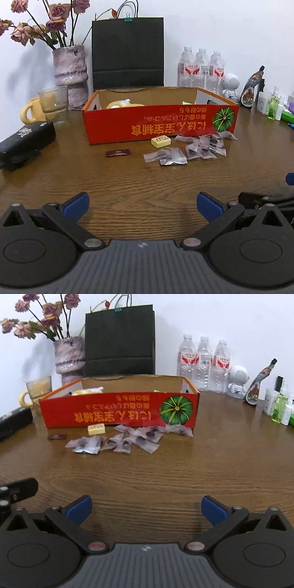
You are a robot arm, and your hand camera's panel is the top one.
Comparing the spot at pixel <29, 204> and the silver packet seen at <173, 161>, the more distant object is the silver packet seen at <173, 161>.
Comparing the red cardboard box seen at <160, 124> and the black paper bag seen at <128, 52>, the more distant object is the black paper bag.
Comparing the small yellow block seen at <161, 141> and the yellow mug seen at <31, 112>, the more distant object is the yellow mug.
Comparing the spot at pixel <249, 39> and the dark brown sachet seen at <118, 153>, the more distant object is the spot at pixel <249, 39>.
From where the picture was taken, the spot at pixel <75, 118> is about 47.5 cm away.
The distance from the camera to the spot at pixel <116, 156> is 28.1 cm.
